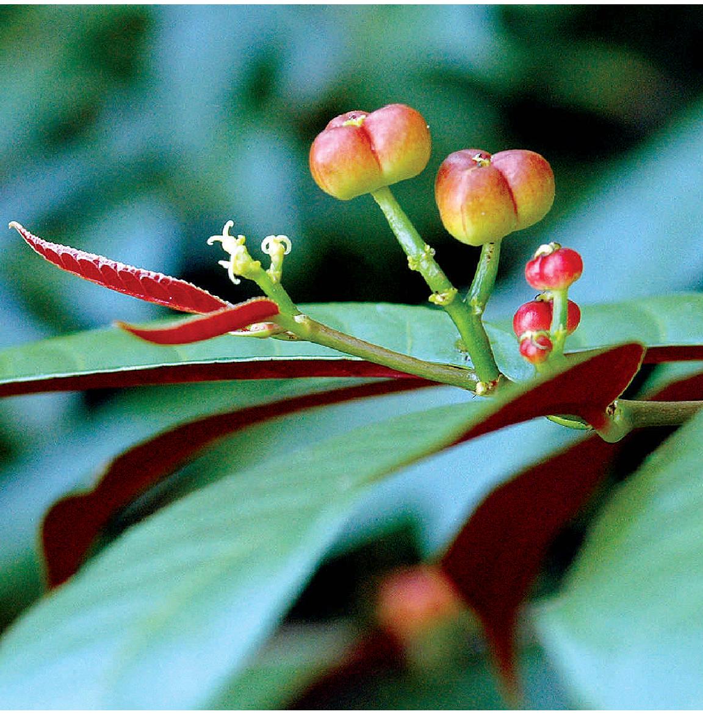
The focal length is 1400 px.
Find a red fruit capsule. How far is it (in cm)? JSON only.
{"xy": [370, 150], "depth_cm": 12.5}
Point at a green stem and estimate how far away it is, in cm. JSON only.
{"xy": [375, 351], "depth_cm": 12.3}
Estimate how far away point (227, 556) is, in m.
0.101
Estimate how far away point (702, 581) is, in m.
0.094
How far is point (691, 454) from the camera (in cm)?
11.3
